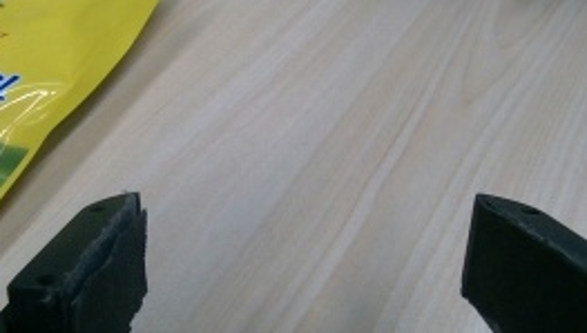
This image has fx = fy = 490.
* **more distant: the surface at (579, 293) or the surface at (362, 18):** surface at (362, 18)
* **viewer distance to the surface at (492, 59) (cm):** 21.4
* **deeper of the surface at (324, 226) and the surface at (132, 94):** surface at (132, 94)
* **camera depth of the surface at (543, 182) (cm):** 17.8
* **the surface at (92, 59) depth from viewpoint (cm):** 17.6
